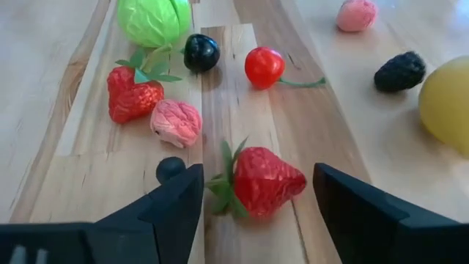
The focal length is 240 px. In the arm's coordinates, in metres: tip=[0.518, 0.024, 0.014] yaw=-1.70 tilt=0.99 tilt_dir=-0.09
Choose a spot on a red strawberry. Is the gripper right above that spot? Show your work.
Red strawberry: pixel (267, 182)
Going straight down, the gripper lands at: (261, 172)
Gap right in the image: about 0.002 m
Gap up in the image: about -0.008 m
Image right, in the arm's axes = (cos(yaw), sin(yaw)) = (cos(-1.70), sin(-1.70)) = (-0.129, -0.992)
Image up, in the arm's axes = (-sin(yaw), cos(yaw)) = (0.992, -0.129)
Move = gap right * image right + gap up * image up = 0.002 * (-0.129, -0.992) + (-0.008) * (0.992, -0.129) = (-0.008, -0.001) m
New position = tip + move = (0.518, 0.024) + (-0.008, -0.001) = (0.510, 0.023) m
Length of the move = sqrt((-0.008)^2 + (-0.001)^2) = 0.008 m
Lined up (within 0.02 m)? 0.008 < 0.02, so yes
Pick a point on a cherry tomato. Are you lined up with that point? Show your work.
Cherry tomato: pixel (264, 66)
Going straight down, the gripper lands at: (261, 172)
Gap right in the image: about 0.005 m
Gap up in the image: about 0.069 m
Image right, in the arm's axes = (cos(yaw), sin(yaw)) = (cos(-1.70), sin(-1.70)) = (-0.129, -0.992)
Image up, in the arm's axes = (-sin(yaw), cos(yaw)) = (0.992, -0.129)
Move = gap right * image right + gap up * image up = 0.005 * (-0.129, -0.992) + 0.069 * (0.992, -0.129) = (0.068, -0.014) m
New position = tip + move = (0.518, 0.024) + (0.068, -0.014) = (0.586, 0.010) m
Length of the move = sqrt(0.068^2 + (-0.014)^2) = 0.069 m
Lined up (within 0.02 m)? 0.069 >= 0.02, so no
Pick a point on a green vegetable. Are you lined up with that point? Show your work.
Green vegetable: pixel (152, 20)
Going straight down, the gripper lands at: (261, 172)
Gap right in the image: about -0.069 m
Gap up in the image: about 0.104 m
Image right, in the arm's axes = (cos(yaw), sin(yaw)) = (cos(-1.70), sin(-1.70)) = (-0.129, -0.992)
Image up, in the arm's axes = (-sin(yaw), cos(yaw)) = (0.992, -0.129)
Move = gap right * image right + gap up * image up = -0.069 * (-0.129, -0.992) + 0.104 * (0.992, -0.129) = (0.112, 0.055) m
New position = tip + move = (0.518, 0.024) + (0.112, 0.055) = (0.630, 0.079) m
Length of the move = sqrt(0.112^2 + 0.055^2) = 0.125 m
Lined up (within 0.02 m)? 0.125 >= 0.02, so no
